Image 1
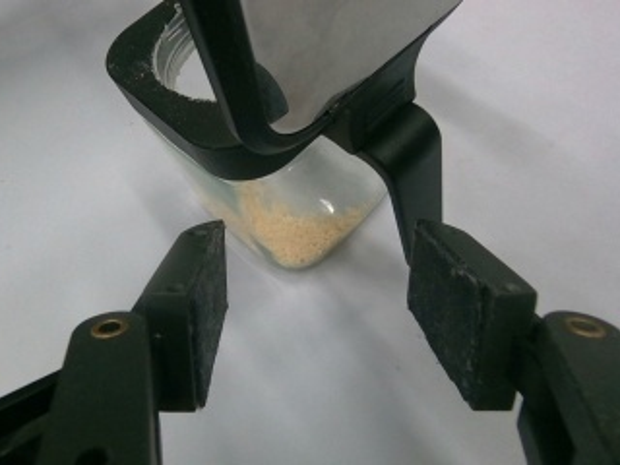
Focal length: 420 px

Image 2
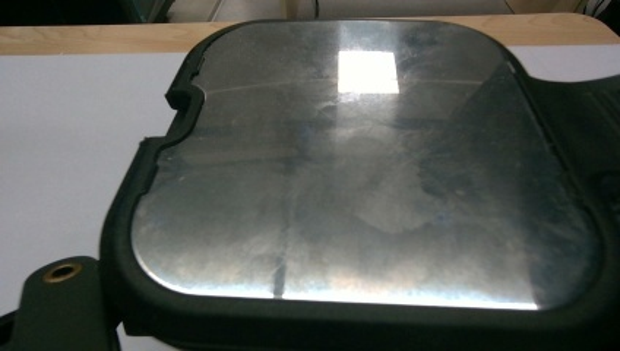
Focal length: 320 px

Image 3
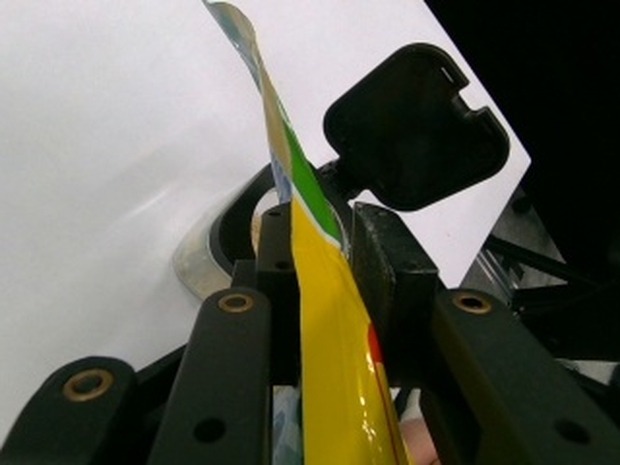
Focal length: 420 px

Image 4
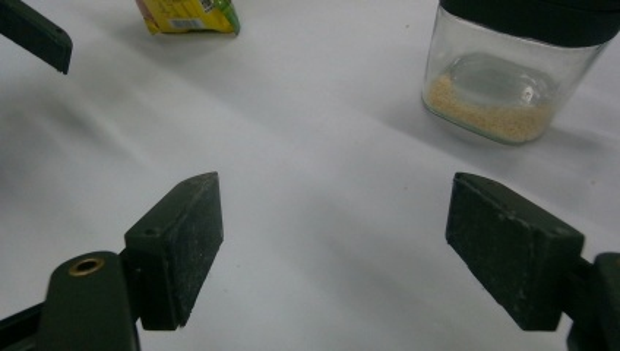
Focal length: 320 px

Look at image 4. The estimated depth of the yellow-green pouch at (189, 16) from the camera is 0.267 metres.
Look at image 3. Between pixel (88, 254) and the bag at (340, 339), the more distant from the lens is pixel (88, 254).
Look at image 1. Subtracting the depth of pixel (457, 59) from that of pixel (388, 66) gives -0.119 metres.
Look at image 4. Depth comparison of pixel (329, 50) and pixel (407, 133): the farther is pixel (329, 50).
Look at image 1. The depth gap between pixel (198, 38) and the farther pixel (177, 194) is 0.152 metres.
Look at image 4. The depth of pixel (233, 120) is 0.228 metres.
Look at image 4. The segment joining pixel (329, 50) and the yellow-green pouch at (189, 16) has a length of 0.123 metres.
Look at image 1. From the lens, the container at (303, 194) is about 0.189 metres away.
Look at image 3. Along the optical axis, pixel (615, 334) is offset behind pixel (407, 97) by 0.262 metres.
